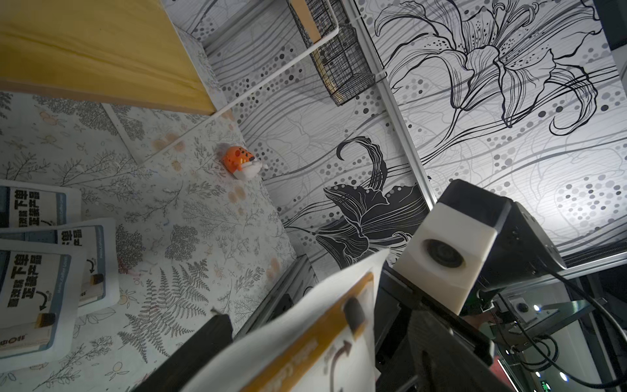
Am I right that the orange-and-white toy is wider than 20cm? no
Could you estimate how far the orange-and-white toy is from the camera (centimeters)? Number only. 55.0
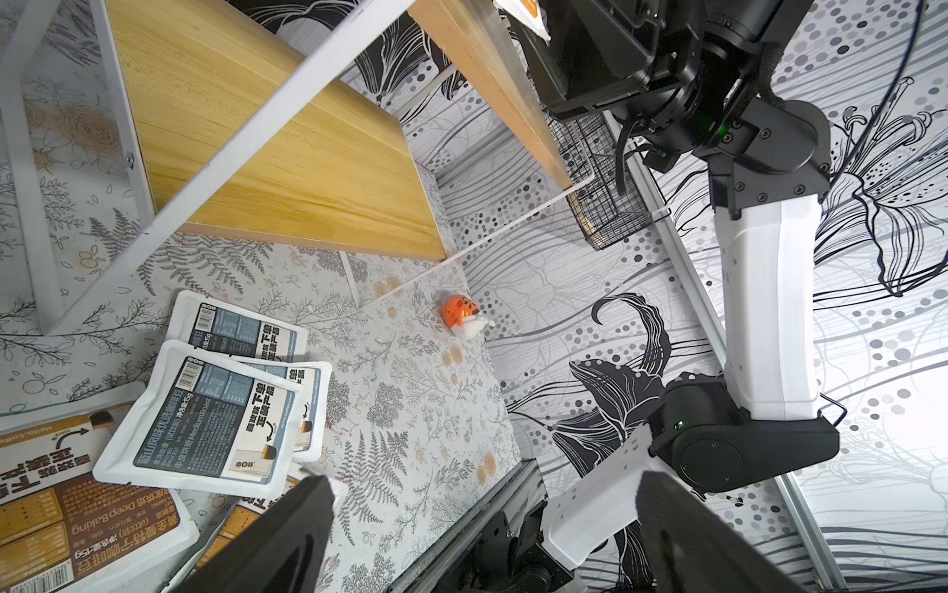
Could you estimate how far the orange-and-white toy is from the camera (centimeters)? Number only. 65.4
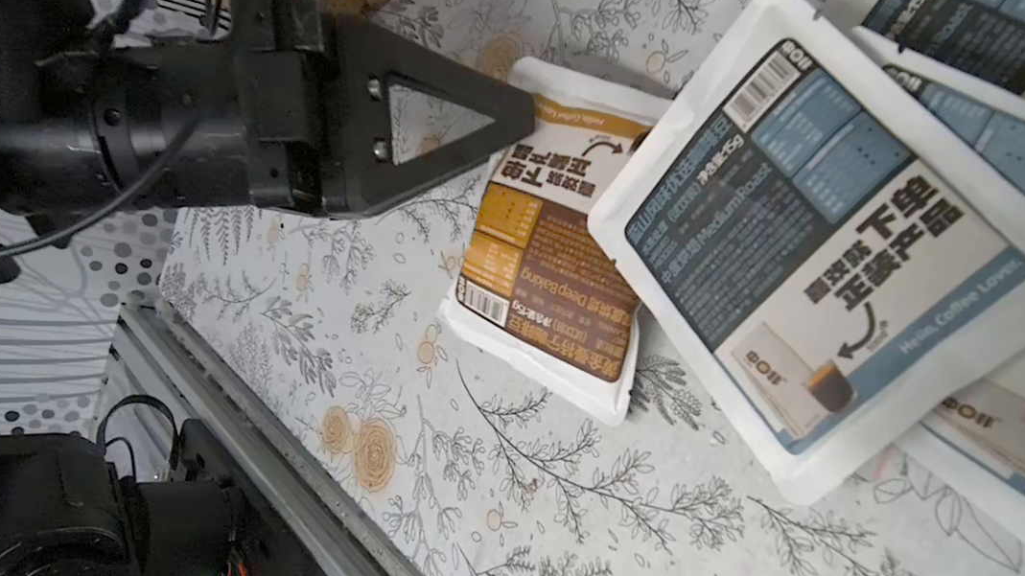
Could you estimate how far the white pouch @ (x=841, y=273) is from the camera (centimeters)? Number only. 18.8
